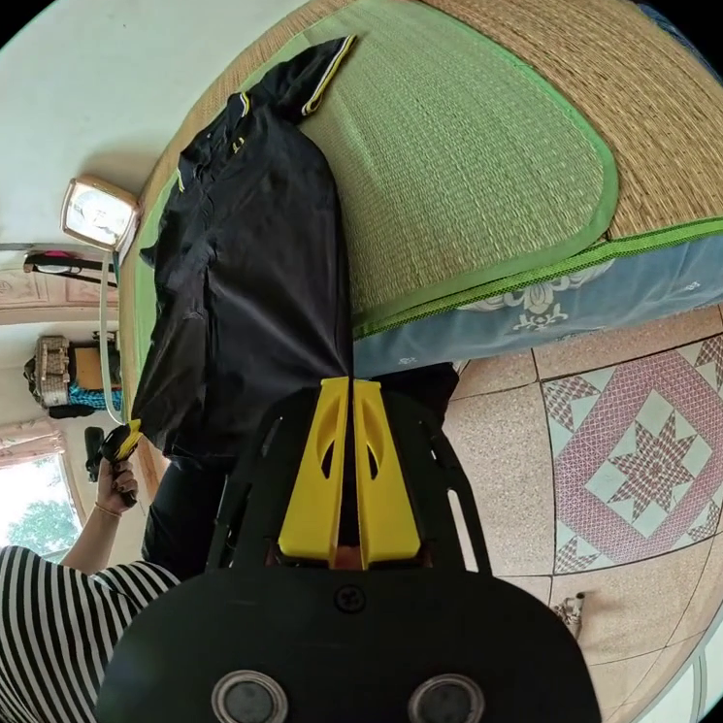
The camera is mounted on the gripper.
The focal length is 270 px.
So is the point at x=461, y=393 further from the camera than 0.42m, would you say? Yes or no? Yes.
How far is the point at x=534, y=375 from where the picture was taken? The point at x=534, y=375 sits about 0.776m away.
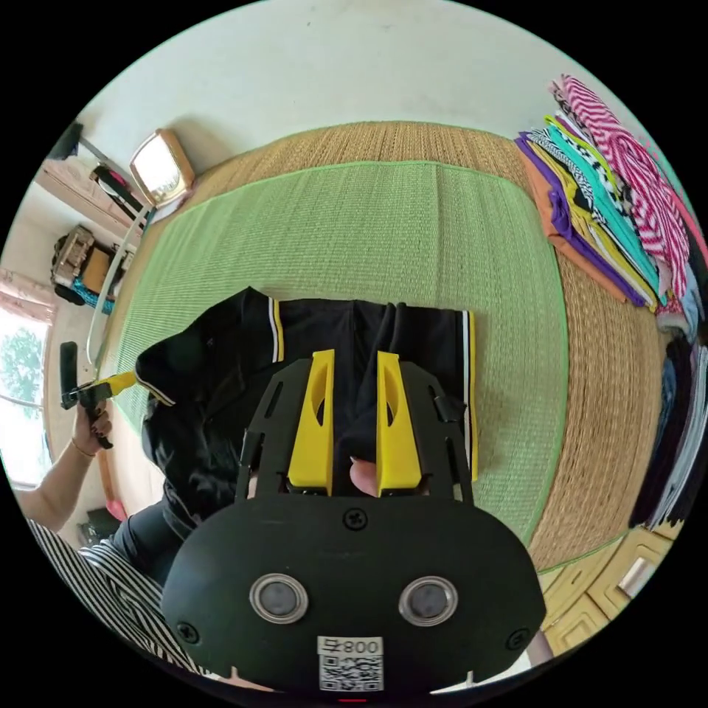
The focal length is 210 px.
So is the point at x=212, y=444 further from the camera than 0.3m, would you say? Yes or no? Yes.
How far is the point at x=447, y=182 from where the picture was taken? The point at x=447, y=182 sits about 0.370m away.
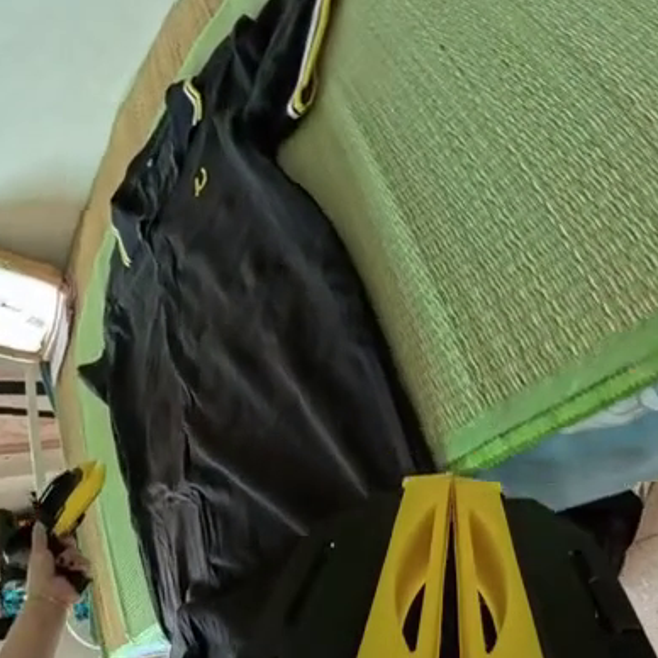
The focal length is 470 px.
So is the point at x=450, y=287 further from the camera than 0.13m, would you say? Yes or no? Yes.
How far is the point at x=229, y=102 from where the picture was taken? The point at x=229, y=102 sits about 0.612m away.
